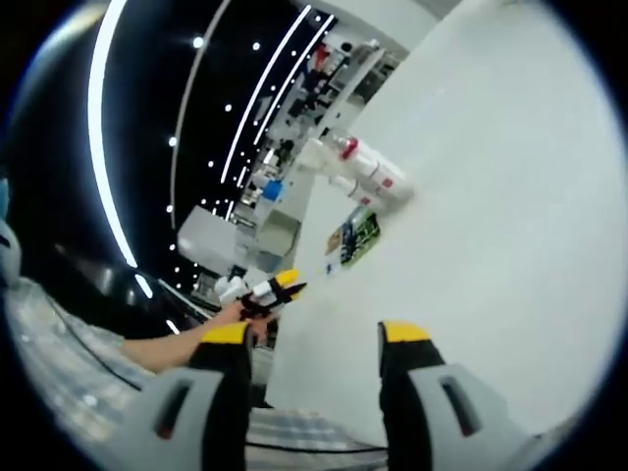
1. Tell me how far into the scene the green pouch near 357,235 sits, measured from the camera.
413 mm
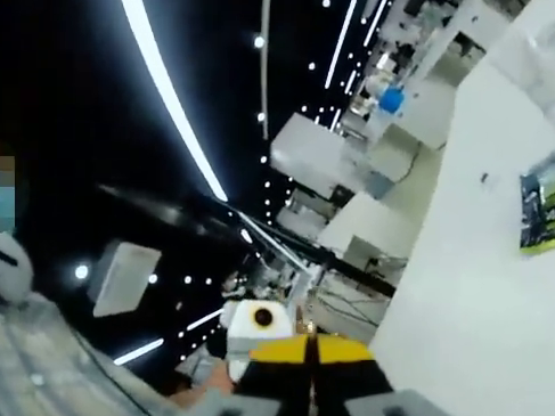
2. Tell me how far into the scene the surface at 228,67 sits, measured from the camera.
2629 mm
